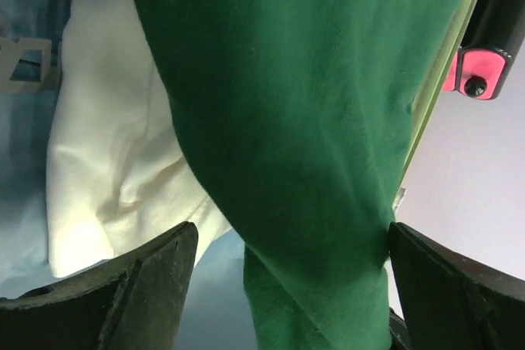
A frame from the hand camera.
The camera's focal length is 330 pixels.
With respect to the fingers, the white cloth at (125,190) is located on the left.
Aligning the TCP with the grey garment at (5,119) requires a shift to the left.
Along the camera's viewing axis, the white cloth at (125,190) is 6.2 in out.
Distance from the claw tips to the green garment at (293,73) is estimated at 2.8 in.
